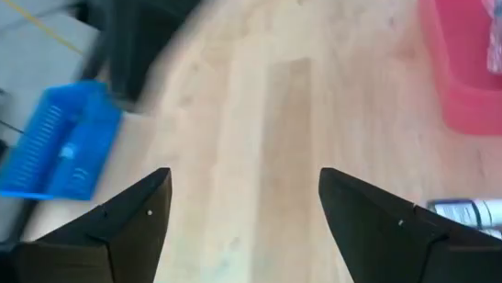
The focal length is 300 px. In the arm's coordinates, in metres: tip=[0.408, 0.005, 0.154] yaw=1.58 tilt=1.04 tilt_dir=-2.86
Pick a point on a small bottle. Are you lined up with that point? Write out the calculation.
Small bottle: at (481, 214)
Going straight down, the gripper lands at: (316, 263)
Offset right in the image ≈ 0.107 m
Offset up in the image ≈ 0.016 m
Image right, in the arm's axes = (cos(yaw), sin(yaw)) = (cos(1.58), sin(1.58)) = (-0.009, 1.000)
Image up, in the arm's axes = (-sin(yaw), cos(yaw)) = (-1.000, -0.009)
Move = offset right × image right + offset up × image up = 0.107 × (-0.009, 1.000) + 0.016 × (-1.000, -0.009) = (-0.017, 0.107) m
New position = tip + move = (0.408, 0.005) + (-0.017, 0.107) = (0.391, 0.112) m
Distance to move = √((-0.017)² + 0.107²) = 0.108 m
Lined up (within 0.02 m)? 0.108 ≥ 0.02, so no
